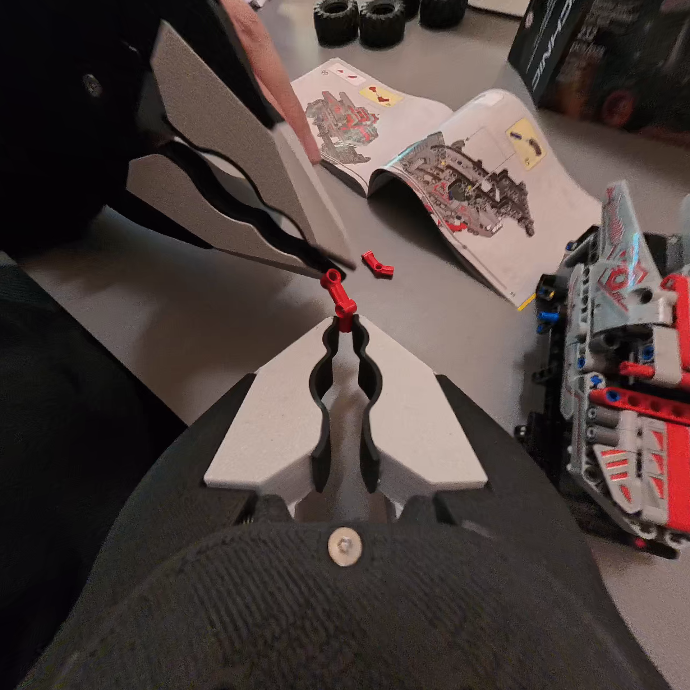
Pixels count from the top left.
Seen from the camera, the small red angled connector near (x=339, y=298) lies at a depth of 138 millimetres.
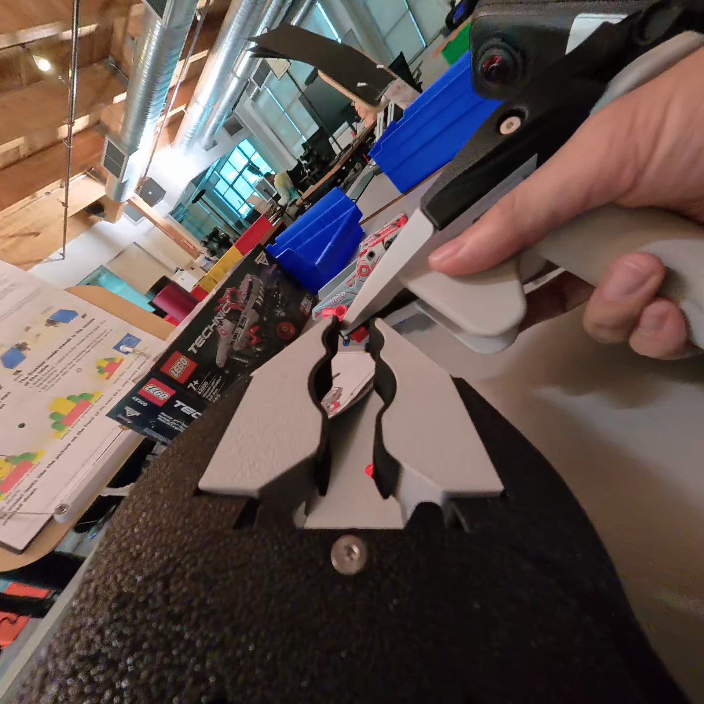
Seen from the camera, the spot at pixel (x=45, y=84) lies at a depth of 3468 millimetres.
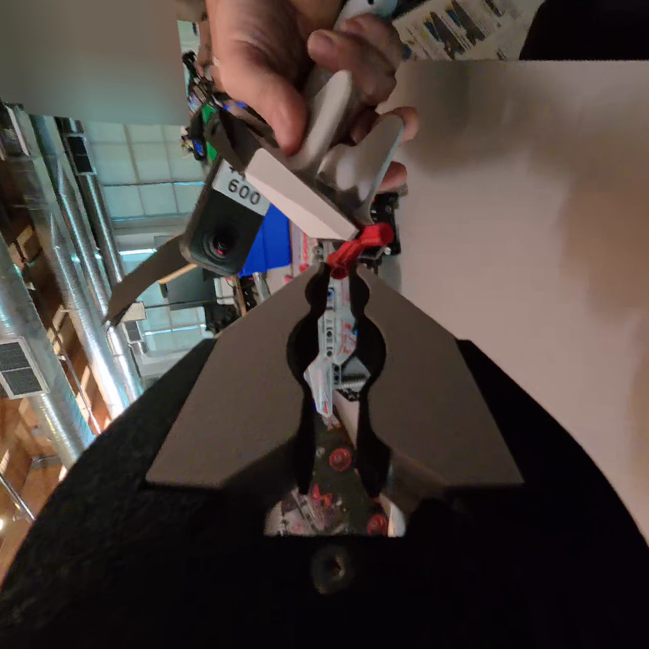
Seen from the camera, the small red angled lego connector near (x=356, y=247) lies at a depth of 134 millimetres.
